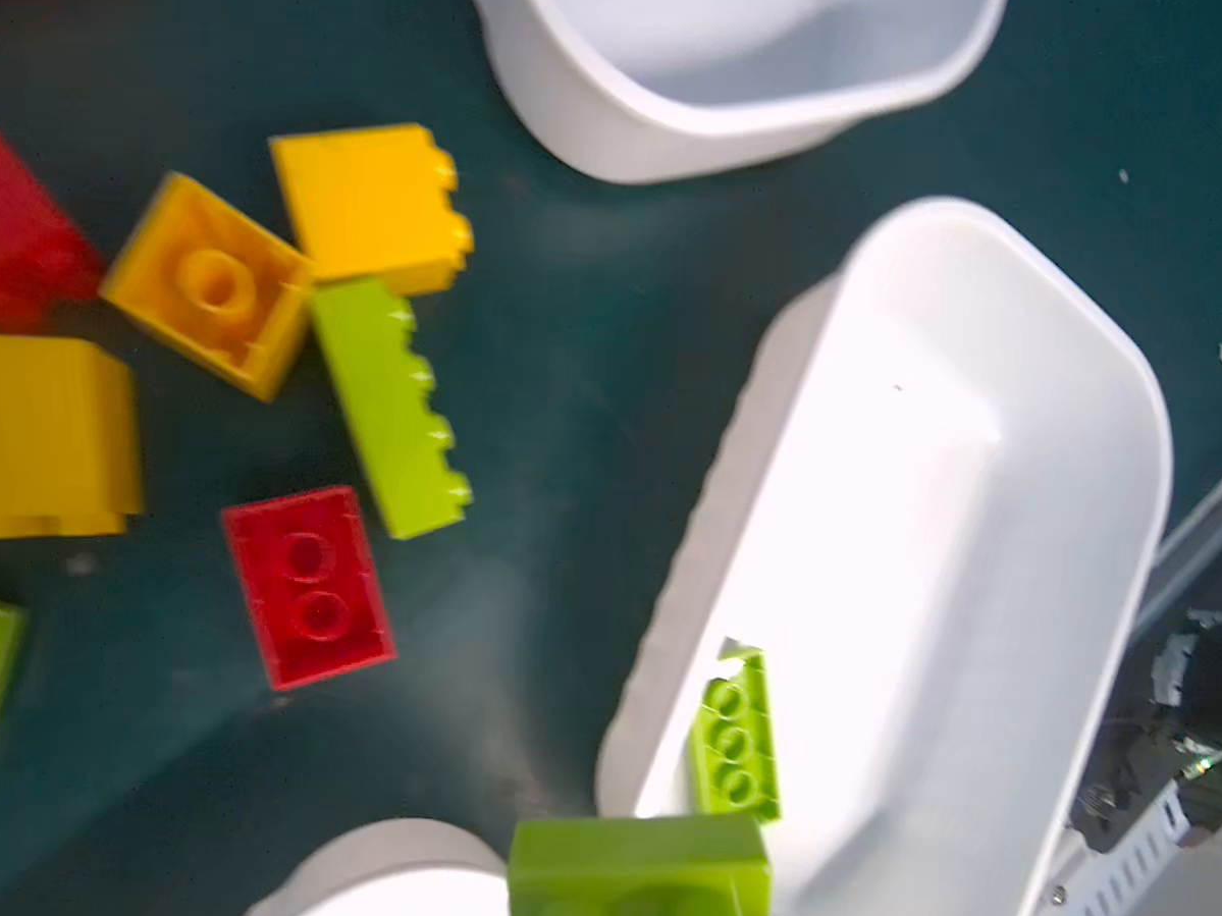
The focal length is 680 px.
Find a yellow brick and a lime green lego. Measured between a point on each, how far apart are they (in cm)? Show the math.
Yellow brick: at (23, 408), depth ≈ 15.8 cm
Lime green lego: at (363, 318), depth ≈ 18.1 cm
Gap in the image plane ≈ 7.4 cm
Depth gap = 18.1 - 15.8 = 2.3 cm
Total distance = √(gap in the image plane² + depth gap²) = √(7.4² + 2.3²) = 7.7 cm
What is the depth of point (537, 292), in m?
0.227
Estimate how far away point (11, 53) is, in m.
0.175
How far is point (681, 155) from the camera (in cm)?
18.9
